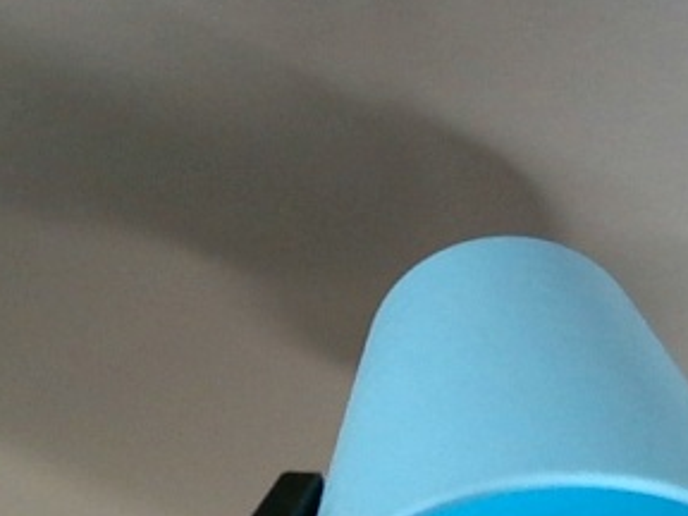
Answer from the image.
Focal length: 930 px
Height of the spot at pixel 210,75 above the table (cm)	0.0
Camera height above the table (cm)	21.9
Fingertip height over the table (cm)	9.5
